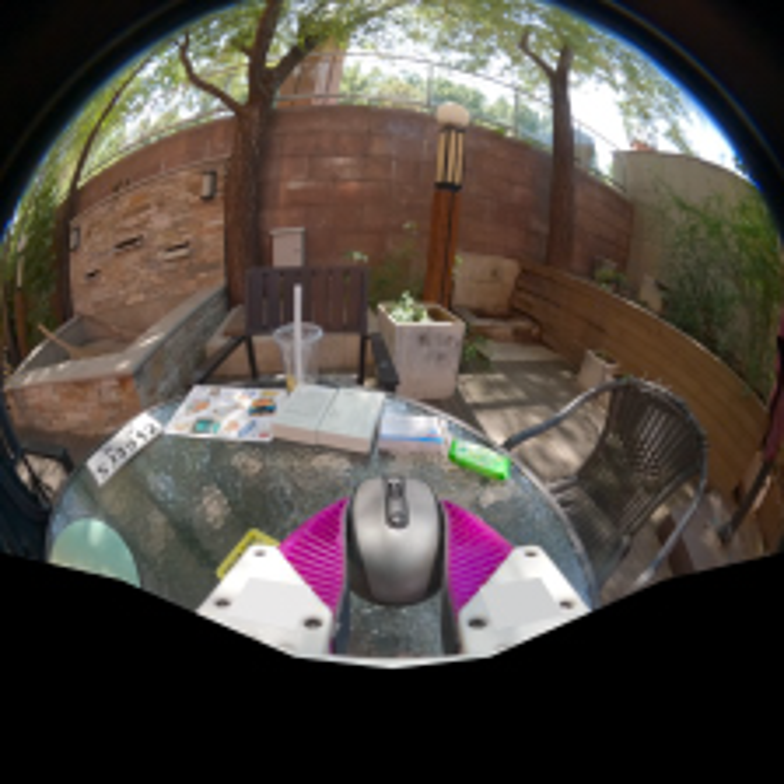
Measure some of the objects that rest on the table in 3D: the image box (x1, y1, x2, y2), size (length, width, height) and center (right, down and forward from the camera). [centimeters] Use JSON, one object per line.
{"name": "green plastic packet", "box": [448, 438, 511, 480], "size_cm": [9.4, 4.3, 1.6], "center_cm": [12.6, 9.8, 42.0]}

